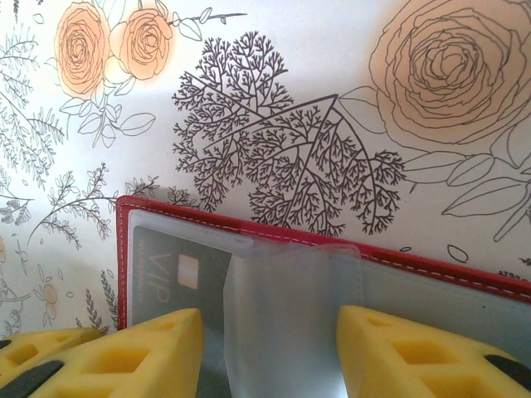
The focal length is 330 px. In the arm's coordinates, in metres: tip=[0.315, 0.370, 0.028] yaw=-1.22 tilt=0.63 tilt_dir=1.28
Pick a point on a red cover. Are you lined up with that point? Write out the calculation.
Red cover: at (489, 282)
Where the gripper would land, going straight down: (272, 322)
Gap right in the image ≈ 0.053 m
Gap up in the image ≈ 0.016 m
Image right, in the arm's axes = (cos(yaw), sin(yaw)) = (cos(-1.22), sin(-1.22)) = (0.344, -0.939)
Image up, in the arm's axes = (-sin(yaw), cos(yaw)) = (0.939, 0.344)
Move = gap right * image right + gap up * image up = 0.053 * (0.344, -0.939) + 0.016 * (0.939, 0.344) = (0.033, -0.044) m
Goal = tip + move = (0.315, 0.370) + (0.033, -0.044) = (0.348, 0.326) m
Length of the move = sqrt(0.033^2 + (-0.044)^2) = 0.055 m
Lined up (within 0.02 m)? 0.055 >= 0.02, so no
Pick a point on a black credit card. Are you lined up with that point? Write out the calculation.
Black credit card: at (177, 273)
Where the gripper would land, going straight down: (272, 322)
Gap right in the image ≈ -0.037 m
Gap up in the image ≈ 0.008 m
Image right, in the arm's axes = (cos(yaw), sin(yaw)) = (cos(-1.22), sin(-1.22)) = (0.344, -0.939)
Image up, in the arm's axes = (-sin(yaw), cos(yaw)) = (0.939, 0.344)
Move = gap right * image right + gap up * image up = -0.037 * (0.344, -0.939) + 0.008 * (0.939, 0.344) = (-0.005, 0.037) m
Goal = tip + move = (0.315, 0.370) + (-0.005, 0.037) = (0.310, 0.407) m
Length of the move = sqrt((-0.005)^2 + 0.037^2) = 0.037 m
Lined up (within 0.02 m)? 0.037 >= 0.02, so no
